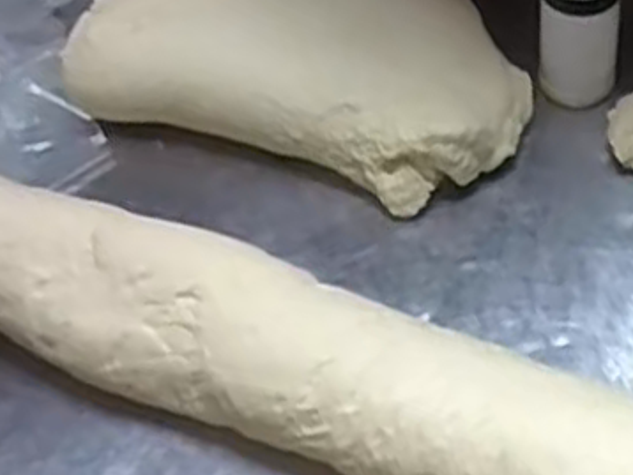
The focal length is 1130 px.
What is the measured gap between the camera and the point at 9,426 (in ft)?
2.649

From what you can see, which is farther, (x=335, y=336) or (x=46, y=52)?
(x=46, y=52)

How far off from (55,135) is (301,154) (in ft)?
0.685

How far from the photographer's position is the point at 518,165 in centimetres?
89.1

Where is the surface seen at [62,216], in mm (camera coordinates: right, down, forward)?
(-179, -16, 828)

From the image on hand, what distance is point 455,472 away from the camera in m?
0.655

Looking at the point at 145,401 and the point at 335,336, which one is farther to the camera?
the point at 145,401

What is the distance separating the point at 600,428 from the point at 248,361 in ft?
0.714

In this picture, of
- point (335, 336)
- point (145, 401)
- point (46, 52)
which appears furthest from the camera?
point (46, 52)

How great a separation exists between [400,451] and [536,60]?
1.241ft

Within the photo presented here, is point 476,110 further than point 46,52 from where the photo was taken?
No

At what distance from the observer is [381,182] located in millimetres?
858

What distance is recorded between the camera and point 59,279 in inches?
30.64

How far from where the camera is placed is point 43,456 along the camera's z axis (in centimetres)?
79.0

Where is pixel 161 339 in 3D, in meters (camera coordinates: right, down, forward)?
(-0.098, 0.065, 0.746)

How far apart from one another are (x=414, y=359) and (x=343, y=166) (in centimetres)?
23.7

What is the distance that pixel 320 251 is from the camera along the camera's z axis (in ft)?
2.888

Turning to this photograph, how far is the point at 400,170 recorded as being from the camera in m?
0.848

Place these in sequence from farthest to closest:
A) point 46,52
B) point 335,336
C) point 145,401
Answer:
point 46,52
point 145,401
point 335,336

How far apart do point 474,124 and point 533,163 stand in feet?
0.276

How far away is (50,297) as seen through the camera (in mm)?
773

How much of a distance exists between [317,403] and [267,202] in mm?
261

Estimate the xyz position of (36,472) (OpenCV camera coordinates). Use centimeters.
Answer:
(-18.4, 15.5, 78.6)
